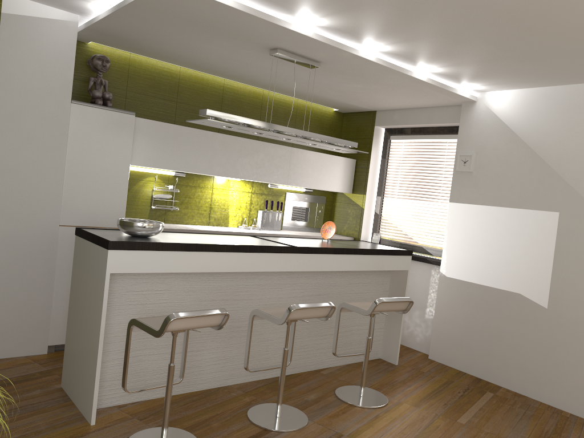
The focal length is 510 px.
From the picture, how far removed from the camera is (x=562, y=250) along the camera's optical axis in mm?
4326

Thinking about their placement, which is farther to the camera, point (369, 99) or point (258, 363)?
point (369, 99)

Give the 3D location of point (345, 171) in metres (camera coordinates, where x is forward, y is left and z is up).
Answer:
(6.28, -0.67, 0.59)

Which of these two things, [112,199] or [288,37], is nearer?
[288,37]

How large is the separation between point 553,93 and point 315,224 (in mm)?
3093

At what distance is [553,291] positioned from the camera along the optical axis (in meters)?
4.36

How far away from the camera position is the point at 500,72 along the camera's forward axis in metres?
4.24

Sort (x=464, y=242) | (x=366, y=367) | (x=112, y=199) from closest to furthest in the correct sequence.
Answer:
(x=366, y=367)
(x=112, y=199)
(x=464, y=242)

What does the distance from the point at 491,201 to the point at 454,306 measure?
1114 millimetres

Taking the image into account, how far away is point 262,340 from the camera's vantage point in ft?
13.5

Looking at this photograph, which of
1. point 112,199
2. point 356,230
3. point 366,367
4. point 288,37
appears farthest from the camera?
point 356,230

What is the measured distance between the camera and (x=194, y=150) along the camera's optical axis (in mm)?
4947

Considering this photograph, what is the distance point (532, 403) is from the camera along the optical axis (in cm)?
433

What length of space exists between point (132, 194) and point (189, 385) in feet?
6.80

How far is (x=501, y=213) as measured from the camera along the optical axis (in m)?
4.77

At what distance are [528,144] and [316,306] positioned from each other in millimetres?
2715

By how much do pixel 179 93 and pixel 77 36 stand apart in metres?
1.11

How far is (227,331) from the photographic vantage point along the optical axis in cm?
388

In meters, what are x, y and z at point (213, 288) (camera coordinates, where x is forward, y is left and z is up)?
(3.76, 0.58, -0.51)

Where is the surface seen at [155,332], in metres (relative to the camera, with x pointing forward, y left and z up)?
(2.68, 0.72, -0.60)

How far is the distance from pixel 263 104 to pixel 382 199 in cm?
187

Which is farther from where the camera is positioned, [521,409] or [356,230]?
[356,230]

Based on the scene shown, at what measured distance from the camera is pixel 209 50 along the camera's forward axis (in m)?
4.30
